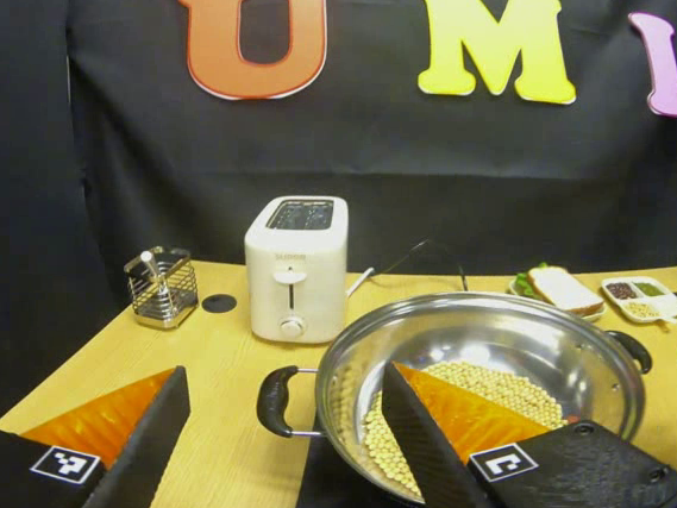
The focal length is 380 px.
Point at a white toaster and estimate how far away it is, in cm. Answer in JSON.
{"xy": [298, 234], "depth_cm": 43.9}
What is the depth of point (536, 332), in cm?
30.6
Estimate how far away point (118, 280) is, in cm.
80.7
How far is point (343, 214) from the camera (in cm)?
51.3
